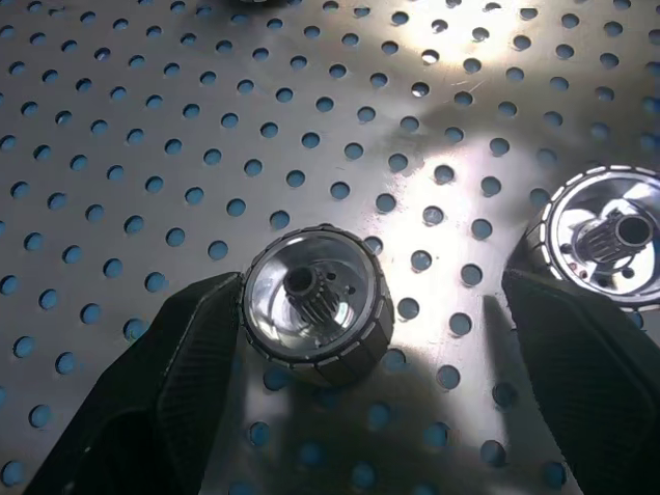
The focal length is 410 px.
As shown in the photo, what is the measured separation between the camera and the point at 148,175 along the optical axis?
143 millimetres

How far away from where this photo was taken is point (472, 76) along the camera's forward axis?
0.14 metres

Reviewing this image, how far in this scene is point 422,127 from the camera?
0.459 feet

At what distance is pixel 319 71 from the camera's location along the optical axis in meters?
0.15

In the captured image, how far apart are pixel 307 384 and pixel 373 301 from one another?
0.04 meters

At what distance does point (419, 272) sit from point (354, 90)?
7.1cm

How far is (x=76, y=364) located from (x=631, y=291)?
0.15 metres

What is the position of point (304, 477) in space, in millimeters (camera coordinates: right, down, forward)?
(-7, 61, 107)

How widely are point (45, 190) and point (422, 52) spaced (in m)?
0.14

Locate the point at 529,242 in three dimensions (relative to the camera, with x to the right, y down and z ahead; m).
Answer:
(0.055, -0.001, 0.112)

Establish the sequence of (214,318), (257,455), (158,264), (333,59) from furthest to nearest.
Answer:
(333,59) → (158,264) → (257,455) → (214,318)

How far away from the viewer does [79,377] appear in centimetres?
12.2

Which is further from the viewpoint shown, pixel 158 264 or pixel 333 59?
pixel 333 59

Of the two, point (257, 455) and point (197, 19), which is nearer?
point (257, 455)

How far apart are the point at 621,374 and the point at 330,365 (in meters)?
0.06

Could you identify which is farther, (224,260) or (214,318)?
(224,260)

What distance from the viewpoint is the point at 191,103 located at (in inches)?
5.98

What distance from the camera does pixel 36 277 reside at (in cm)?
13.4

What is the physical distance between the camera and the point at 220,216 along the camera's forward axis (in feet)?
0.44

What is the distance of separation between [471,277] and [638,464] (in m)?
0.07

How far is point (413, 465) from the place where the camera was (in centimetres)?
10.6

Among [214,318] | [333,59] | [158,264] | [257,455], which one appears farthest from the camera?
[333,59]

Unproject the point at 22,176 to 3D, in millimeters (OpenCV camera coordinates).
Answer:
(-112, -26, 148)
